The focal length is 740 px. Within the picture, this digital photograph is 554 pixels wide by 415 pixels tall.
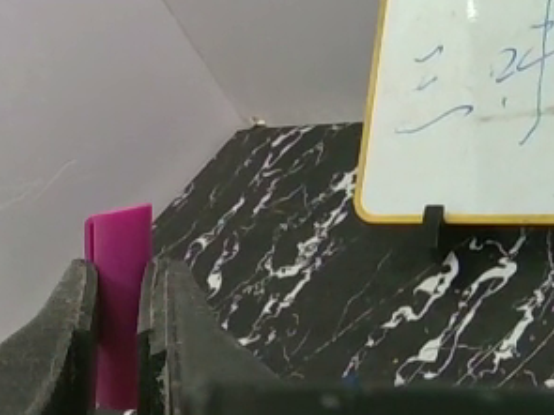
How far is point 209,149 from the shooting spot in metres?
0.92

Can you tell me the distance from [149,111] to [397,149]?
0.38 metres

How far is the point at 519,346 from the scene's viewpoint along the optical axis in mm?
461

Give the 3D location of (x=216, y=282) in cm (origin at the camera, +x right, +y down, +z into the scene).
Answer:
(-5.6, 6.8, 67.3)

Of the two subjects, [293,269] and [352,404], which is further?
[293,269]

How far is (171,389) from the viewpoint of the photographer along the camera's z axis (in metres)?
0.08

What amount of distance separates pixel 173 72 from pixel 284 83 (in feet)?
0.46

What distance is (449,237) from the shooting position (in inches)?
22.32

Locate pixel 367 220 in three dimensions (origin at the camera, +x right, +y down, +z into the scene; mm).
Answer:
(67, 10, 583)

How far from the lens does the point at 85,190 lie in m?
0.81

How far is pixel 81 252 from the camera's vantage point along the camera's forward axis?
0.81 metres

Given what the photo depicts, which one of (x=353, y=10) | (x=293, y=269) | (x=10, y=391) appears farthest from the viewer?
(x=353, y=10)

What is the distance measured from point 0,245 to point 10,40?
217 mm

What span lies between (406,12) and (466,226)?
0.18 metres

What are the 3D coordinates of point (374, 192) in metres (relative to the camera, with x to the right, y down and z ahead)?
(0.073, -0.012, 0.584)

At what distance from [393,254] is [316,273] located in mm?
67

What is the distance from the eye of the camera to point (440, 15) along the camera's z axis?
58.8 centimetres

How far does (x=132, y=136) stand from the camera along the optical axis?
0.85 meters

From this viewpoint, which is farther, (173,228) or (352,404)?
(173,228)

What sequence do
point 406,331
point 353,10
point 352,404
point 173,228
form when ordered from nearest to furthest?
point 352,404, point 406,331, point 353,10, point 173,228

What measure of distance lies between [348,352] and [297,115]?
1.326 ft

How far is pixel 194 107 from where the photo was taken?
90.6cm
